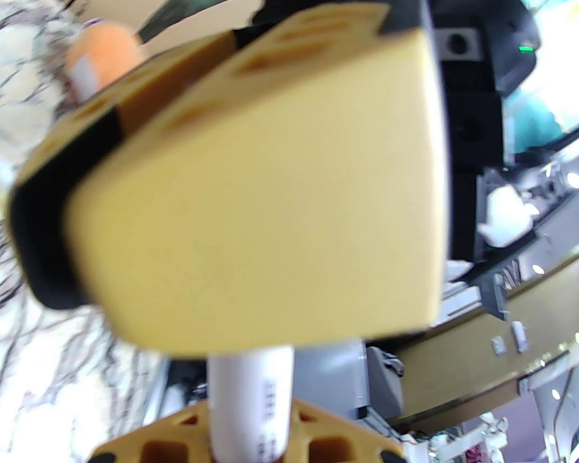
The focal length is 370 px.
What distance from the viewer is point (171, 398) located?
0.311 meters

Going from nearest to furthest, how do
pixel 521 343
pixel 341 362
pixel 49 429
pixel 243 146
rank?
pixel 243 146 < pixel 49 429 < pixel 341 362 < pixel 521 343

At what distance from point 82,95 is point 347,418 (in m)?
0.694

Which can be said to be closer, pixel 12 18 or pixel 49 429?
pixel 49 429

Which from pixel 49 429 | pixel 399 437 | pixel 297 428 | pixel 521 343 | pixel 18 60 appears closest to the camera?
pixel 297 428

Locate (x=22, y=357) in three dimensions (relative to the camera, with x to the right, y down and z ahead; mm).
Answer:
(-190, 93, 197)

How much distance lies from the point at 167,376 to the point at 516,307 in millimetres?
3395

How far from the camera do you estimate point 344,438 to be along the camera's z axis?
0.224 ft

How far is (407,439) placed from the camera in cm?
81.8

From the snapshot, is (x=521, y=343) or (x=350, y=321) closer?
(x=350, y=321)

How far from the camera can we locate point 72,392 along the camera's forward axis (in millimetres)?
222

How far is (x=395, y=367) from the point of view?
9.409 feet

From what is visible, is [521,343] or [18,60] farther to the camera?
[521,343]

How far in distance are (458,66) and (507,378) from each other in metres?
3.176

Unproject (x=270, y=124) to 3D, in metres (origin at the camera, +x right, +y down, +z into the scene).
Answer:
(-0.001, -0.009, 0.029)

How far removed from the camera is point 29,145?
278mm

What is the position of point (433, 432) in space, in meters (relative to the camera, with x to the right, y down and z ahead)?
(1.373, 1.802, 2.723)

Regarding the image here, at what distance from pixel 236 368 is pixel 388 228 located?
0.109 feet

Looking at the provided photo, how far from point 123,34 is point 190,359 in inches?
14.99

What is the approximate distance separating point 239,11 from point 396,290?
1.892 feet

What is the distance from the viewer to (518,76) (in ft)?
0.467

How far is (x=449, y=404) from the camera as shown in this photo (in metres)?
2.560

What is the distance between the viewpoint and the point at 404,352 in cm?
318.8
